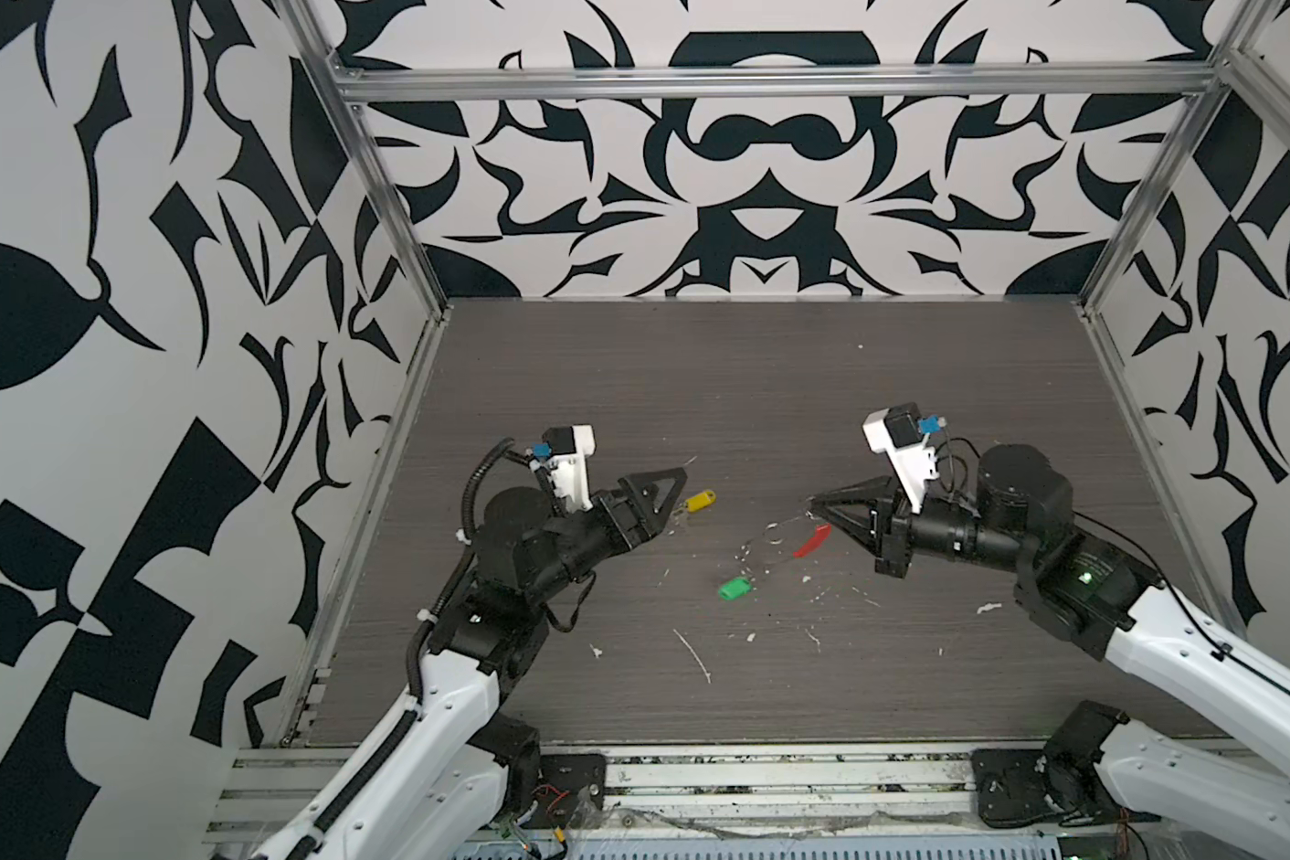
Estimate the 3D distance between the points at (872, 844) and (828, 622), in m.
0.23
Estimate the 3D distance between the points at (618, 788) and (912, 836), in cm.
31.8
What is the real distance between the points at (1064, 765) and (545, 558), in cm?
53.2
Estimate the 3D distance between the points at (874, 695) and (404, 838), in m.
0.51
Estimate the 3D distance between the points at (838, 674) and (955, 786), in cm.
16.6
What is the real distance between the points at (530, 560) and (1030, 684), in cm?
60.8
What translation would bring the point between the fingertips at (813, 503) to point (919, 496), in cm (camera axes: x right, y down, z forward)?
9.1, -1.5, -5.1
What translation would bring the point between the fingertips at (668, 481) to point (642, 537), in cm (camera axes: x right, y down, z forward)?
-1.5, 4.0, -9.8
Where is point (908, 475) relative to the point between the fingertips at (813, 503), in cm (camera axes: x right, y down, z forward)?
7.8, -3.7, -6.4
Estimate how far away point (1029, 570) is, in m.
0.56
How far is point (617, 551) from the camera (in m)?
0.71
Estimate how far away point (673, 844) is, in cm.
72.0
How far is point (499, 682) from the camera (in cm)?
57.3
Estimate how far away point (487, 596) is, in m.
0.62
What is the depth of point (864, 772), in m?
0.77
